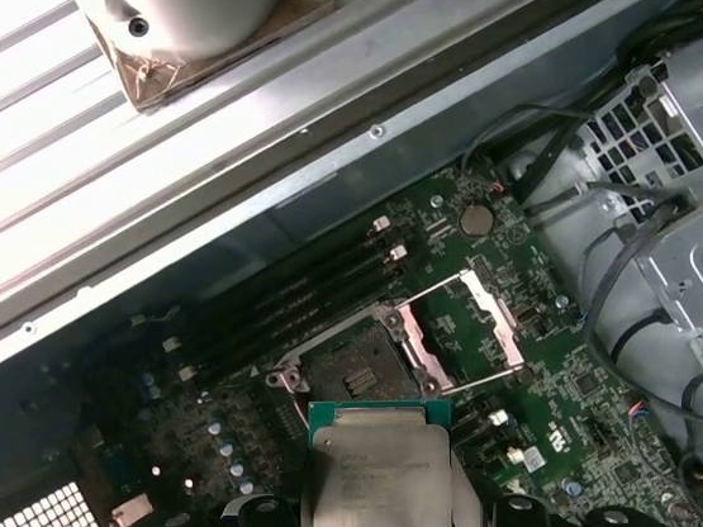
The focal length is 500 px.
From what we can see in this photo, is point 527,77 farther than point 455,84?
Yes

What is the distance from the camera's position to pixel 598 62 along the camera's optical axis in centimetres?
29.7

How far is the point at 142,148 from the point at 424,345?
0.786 feet

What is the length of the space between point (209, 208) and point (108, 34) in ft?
0.797

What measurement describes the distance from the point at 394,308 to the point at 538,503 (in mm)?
199

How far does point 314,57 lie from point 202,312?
0.194 metres

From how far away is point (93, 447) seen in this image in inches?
11.48

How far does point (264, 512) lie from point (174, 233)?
102 mm

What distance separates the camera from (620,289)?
0.327 meters

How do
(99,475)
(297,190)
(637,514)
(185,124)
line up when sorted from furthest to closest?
(185,124)
(99,475)
(297,190)
(637,514)

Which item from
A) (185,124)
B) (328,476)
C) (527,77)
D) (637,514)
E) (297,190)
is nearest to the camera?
(637,514)

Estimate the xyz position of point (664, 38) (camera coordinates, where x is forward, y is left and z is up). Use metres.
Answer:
(0.255, -0.159, 0.114)

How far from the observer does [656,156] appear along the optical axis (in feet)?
0.907

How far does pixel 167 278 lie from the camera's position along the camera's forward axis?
9.58 inches

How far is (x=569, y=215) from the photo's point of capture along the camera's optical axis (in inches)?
13.22

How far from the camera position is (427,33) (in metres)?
0.355

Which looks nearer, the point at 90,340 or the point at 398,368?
the point at 90,340

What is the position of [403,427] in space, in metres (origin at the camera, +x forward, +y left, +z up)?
(0.158, -0.016, -0.052)

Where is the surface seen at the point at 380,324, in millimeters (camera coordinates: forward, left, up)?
(313, -18, -38)

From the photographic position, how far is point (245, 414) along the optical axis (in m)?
0.307

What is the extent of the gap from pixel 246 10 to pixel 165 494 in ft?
1.023

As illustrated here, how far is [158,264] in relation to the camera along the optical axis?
0.173 m

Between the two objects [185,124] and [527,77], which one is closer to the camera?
[527,77]
